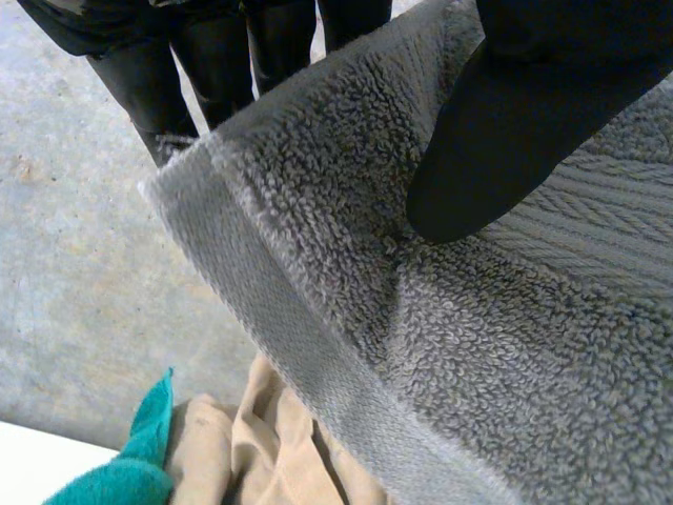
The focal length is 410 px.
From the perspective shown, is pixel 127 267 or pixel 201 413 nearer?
pixel 201 413

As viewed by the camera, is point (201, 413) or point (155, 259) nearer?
point (201, 413)

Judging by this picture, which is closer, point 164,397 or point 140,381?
point 164,397

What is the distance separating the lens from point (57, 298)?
1.785 ft

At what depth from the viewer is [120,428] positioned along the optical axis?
1.922ft

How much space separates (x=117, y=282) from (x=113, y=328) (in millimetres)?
66

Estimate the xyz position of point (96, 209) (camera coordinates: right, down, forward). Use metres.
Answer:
(-0.317, -0.061, 0.539)

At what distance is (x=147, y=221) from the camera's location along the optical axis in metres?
0.555

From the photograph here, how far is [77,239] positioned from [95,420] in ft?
0.841

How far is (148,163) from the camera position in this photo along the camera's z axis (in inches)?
21.44

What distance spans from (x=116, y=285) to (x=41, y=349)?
129 millimetres

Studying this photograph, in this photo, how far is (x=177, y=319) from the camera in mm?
583

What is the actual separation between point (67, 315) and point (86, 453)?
0.615ft

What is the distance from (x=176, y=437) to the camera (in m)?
0.359

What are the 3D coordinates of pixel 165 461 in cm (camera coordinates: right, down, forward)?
(-14.2, 16.9, 33.8)

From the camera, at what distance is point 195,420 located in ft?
1.218

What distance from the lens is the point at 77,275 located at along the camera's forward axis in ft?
1.789

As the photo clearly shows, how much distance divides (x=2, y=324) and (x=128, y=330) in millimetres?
152

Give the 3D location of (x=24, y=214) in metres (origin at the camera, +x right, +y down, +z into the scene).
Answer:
(-0.399, -0.054, 0.521)

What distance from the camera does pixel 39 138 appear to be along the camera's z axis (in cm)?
51.3

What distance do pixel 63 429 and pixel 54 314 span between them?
166 mm
